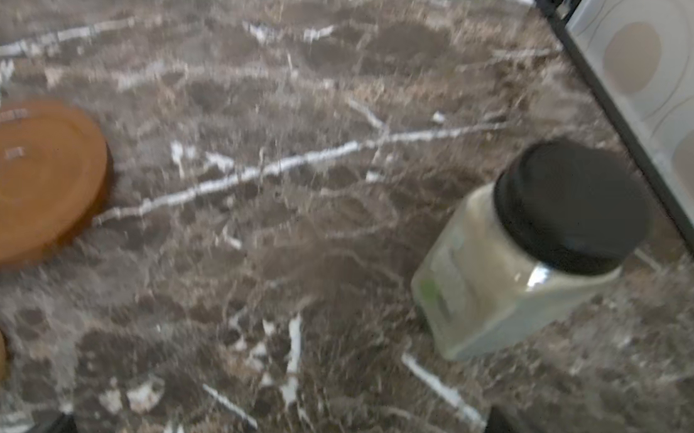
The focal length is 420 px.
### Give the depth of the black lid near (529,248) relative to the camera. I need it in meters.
Estimated at 0.144 meters.

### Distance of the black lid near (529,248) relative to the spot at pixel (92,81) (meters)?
Just about 0.288 meters.

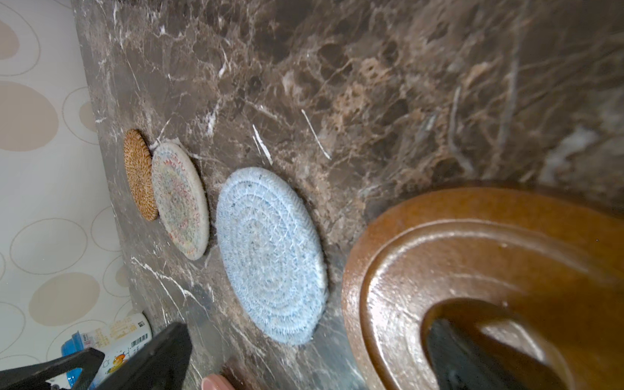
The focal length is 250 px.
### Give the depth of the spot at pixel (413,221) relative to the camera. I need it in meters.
Estimated at 0.088 meters.

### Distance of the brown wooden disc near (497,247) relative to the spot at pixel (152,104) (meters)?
Just about 0.294 meters.

